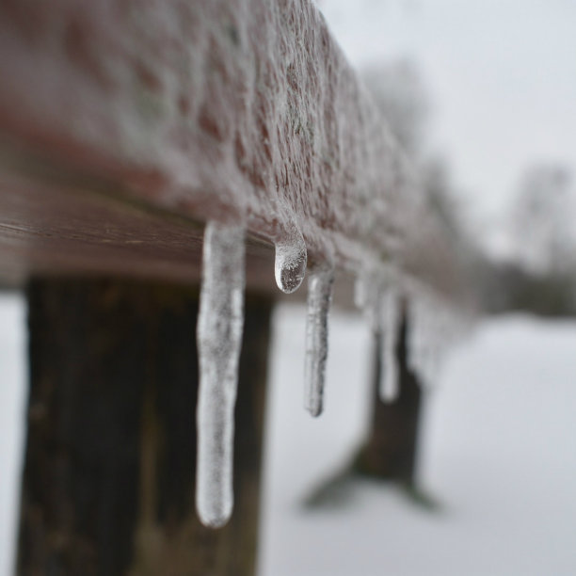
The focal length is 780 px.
Operator: Can you estimate how wide the dark wooden post seen at (392, 423) actually is? Say it as you would aloud.
Robot: twelve centimetres
